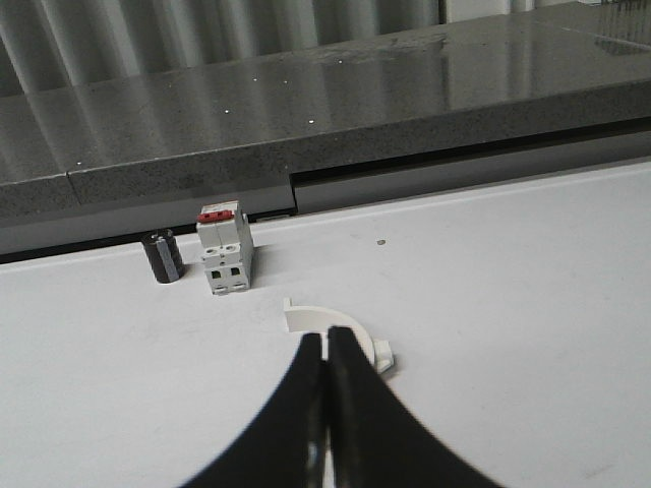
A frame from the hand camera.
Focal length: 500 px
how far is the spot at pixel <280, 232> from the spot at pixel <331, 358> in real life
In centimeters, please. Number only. 45.6
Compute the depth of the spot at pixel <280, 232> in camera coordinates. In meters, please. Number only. 0.551
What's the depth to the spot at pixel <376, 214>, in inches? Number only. 21.9
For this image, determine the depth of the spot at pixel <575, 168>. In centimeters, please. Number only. 58.1
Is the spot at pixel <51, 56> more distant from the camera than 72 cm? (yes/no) Yes
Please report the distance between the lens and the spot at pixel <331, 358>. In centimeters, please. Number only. 9.9
